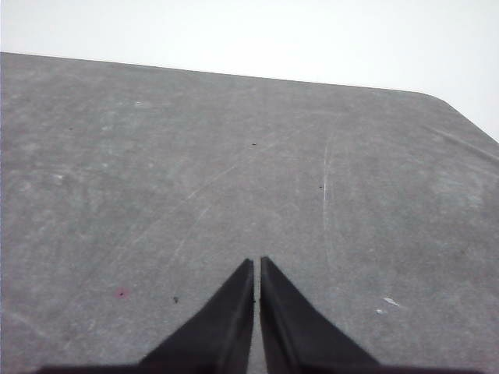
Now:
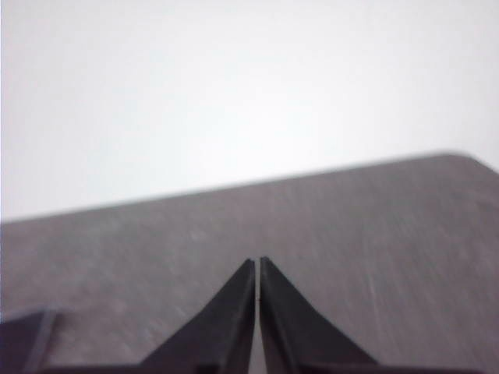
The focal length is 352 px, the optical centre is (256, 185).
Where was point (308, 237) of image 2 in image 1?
[267, 136]
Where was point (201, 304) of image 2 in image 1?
[133, 171]
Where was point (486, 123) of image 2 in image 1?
[467, 75]
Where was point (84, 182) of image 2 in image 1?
[15, 25]
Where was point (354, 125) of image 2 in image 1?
[340, 40]
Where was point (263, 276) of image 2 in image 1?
on the gripper
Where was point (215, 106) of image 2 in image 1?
out of view
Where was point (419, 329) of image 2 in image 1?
[367, 232]
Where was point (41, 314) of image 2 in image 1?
out of view
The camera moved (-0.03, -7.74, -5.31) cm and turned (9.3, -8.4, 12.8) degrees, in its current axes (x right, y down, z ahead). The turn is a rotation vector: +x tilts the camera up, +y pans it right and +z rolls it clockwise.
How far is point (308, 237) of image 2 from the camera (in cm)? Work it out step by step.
In image 1: (267, 136)
Lens distortion: small
With the camera's turn undone = (267, 136) rotated by (-9.3, 8.4, -12.8) degrees = (314, 186)
Parallax in y = 186 − 237 = -51 px
Pixels from centre = 186 − 185 = 1 px
Depth = (focal length × move down − pixels from centre × move ahead) ÷ parallax = (352 × (-7.74) − 1 × (-5.31)) ÷ (-51) = (-2724.48 − (-5.31)) ÷ (-51) = -2719.17 ÷ (-51) = 53.3 cm
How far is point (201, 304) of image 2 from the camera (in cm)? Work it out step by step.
In image 1: (133, 171)
Lens distortion: small
With the camera's turn undone = (133, 171) rotated by (-9.3, 8.4, -12.8) degrees = (193, 249)
Parallax in y = 249 − 304 = -55 px
Pixels from centre = 249 − 185 = 64 px
Depth = (focal length × move down − pixels from centre × move ahead) ÷ parallax = (352 × (-7.74) − 64 × (-5.31)) ÷ (-55) = (-2724.48 − (-339.84)) ÷ (-55) = -2384.64 ÷ (-55) = 43.4 cm
